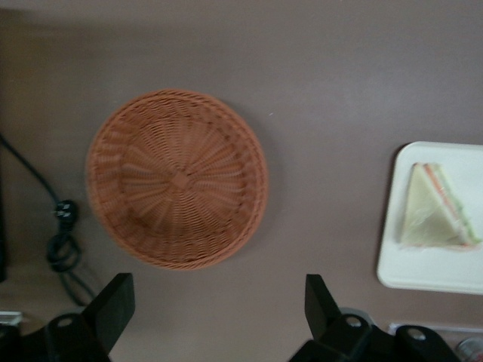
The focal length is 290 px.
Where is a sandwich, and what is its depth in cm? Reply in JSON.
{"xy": [436, 222], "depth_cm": 51.0}
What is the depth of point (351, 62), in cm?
47.6
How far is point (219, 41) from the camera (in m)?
0.48
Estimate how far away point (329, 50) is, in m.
0.47
